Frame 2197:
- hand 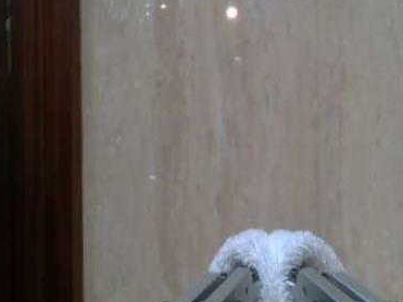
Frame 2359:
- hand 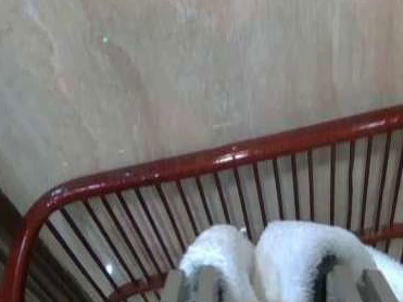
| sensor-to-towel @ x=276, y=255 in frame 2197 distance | 7 inches. |
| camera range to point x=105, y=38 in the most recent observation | 10 inches. |
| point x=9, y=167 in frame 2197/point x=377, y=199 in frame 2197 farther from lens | Point x=9, y=167 in frame 2197. |
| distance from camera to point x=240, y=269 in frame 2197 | 6 inches. |
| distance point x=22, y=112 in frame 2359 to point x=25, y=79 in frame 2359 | 1 inch. |
